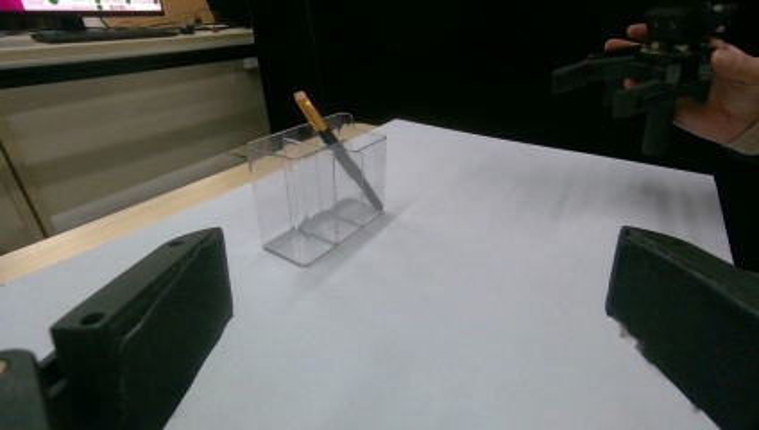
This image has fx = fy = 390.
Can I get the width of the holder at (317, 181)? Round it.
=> 13 cm
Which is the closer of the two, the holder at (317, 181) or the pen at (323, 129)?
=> the holder
